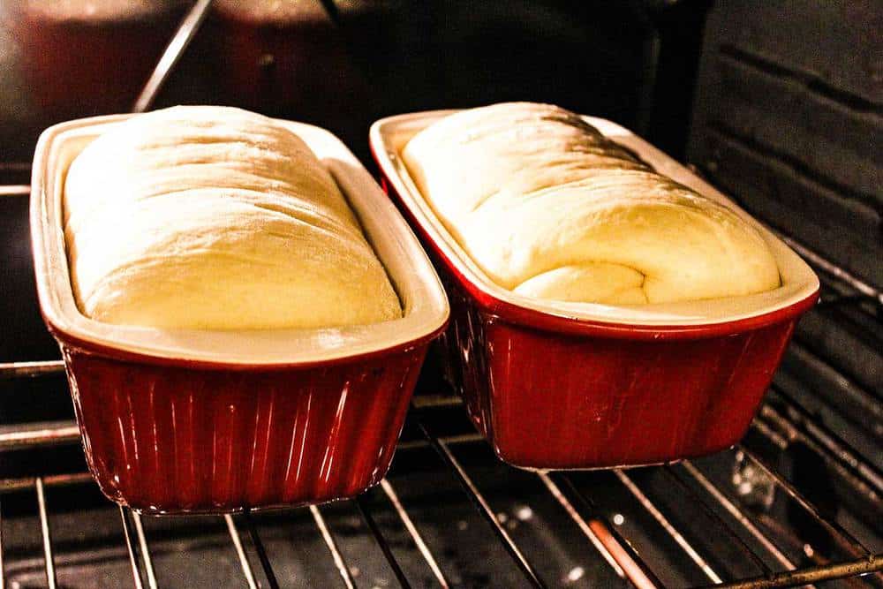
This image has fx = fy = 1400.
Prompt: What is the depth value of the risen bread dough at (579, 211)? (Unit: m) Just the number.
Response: 0.539

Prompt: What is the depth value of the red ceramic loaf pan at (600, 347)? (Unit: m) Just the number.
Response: 0.512

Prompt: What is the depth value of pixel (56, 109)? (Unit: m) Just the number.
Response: 0.662

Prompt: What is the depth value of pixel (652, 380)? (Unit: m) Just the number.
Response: 0.526

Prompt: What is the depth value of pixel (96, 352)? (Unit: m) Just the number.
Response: 0.462

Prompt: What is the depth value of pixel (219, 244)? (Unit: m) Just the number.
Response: 0.498

